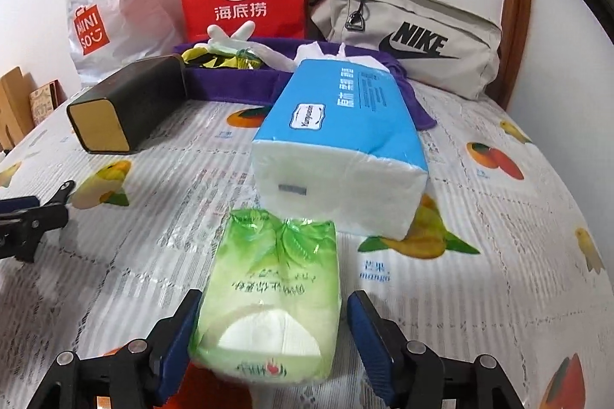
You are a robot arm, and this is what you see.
The estimated width of the green tissue pack is 5.3 centimeters.
From the viewpoint of this photo, the green tissue pack is 9.3 centimeters away.
Measured from the camera, the closer of the grey Nike bag and the purple towel at (260, 87) is the purple towel.
A string stretched from the grey Nike bag at (446, 48) to the green tissue pack at (270, 309) would measure 46.6 centimeters.
